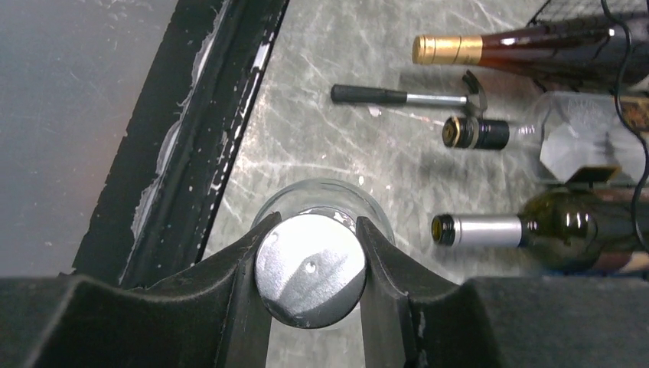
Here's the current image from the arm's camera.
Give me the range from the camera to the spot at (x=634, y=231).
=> 26.5 centimeters.
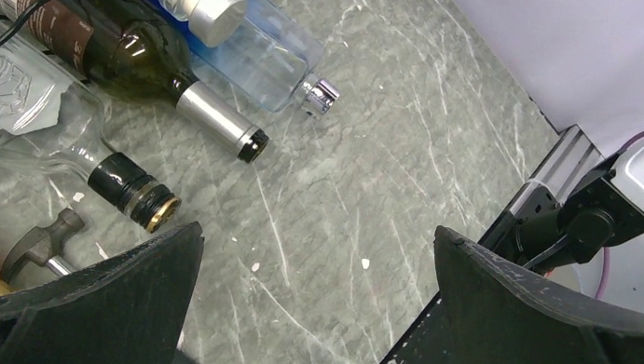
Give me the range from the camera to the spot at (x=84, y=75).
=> 29.7 centimeters.
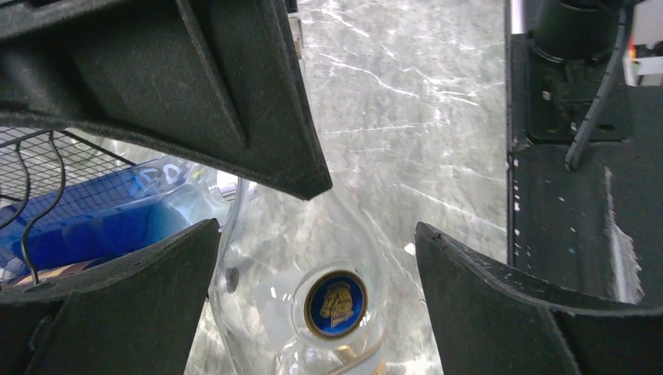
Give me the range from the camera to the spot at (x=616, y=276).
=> 22.7 centimeters.
